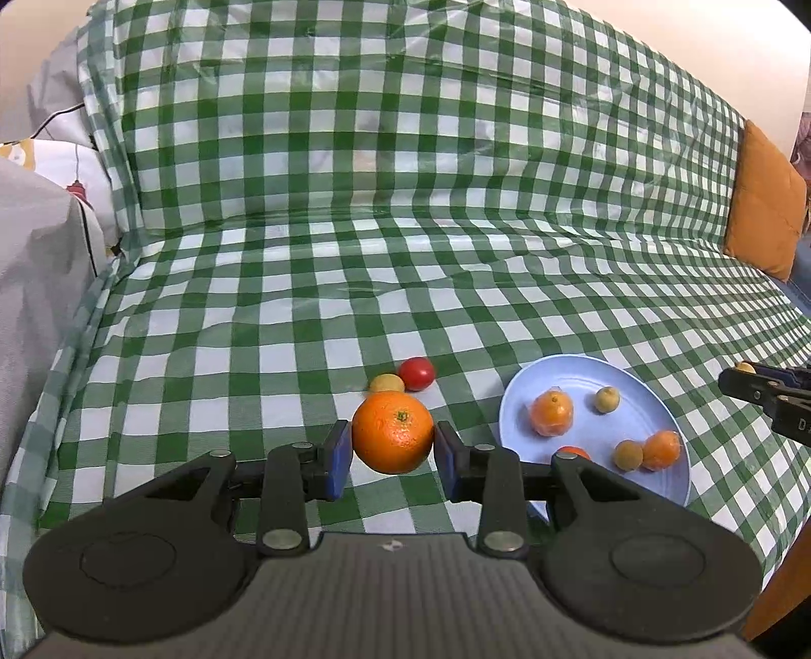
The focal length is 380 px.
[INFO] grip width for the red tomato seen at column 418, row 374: 2.9 cm
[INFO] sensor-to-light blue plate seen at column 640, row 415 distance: 32.1 cm
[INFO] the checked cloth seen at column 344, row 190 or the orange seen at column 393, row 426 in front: the orange
